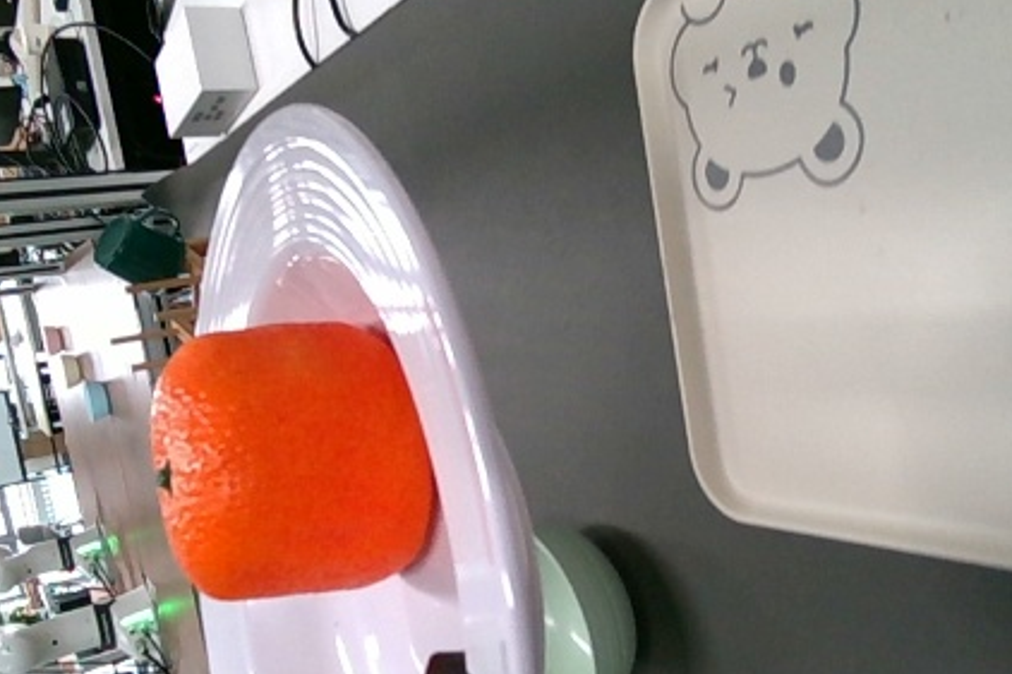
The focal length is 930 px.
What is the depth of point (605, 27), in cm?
49.8
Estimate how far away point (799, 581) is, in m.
0.457
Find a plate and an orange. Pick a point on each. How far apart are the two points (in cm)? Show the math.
Plate: at (320, 241), depth ~ 19.4 cm
Orange: at (288, 437), depth ~ 18.9 cm
Difference in the image plane ~ 4.1 cm
Depth difference = 19.4 - 18.9 = 0.5 cm
Total distance = sqrt(difference in the image plane**2 + depth difference**2) = sqrt(4.1**2 + 0.5**2) = 4.1 cm
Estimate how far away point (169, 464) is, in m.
0.193
